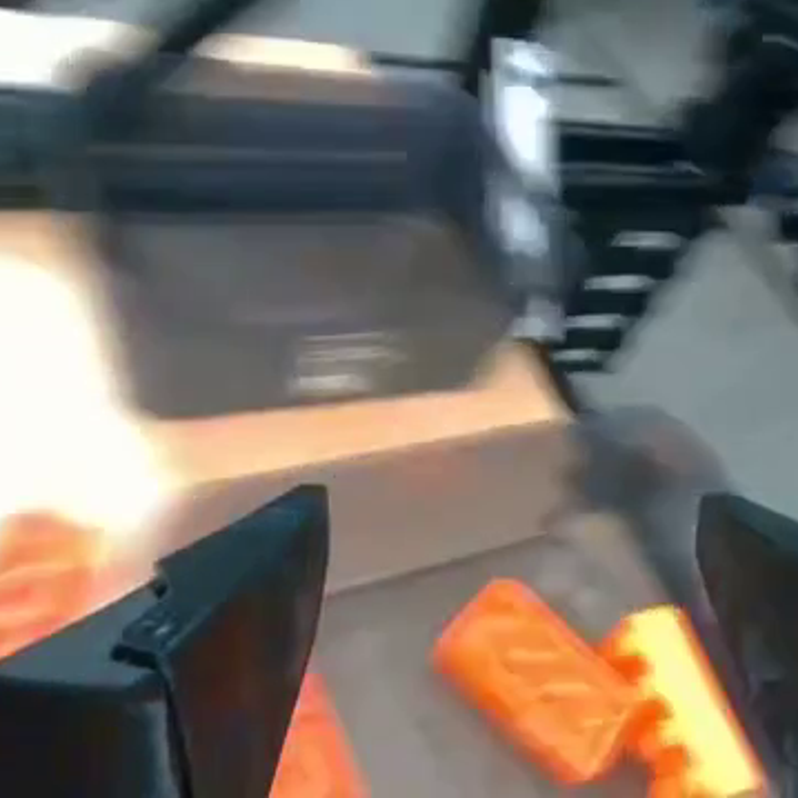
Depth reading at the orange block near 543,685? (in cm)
~25.0 centimetres.
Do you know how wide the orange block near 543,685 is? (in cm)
~4.1 centimetres.
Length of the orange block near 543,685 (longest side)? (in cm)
~7.2 centimetres.
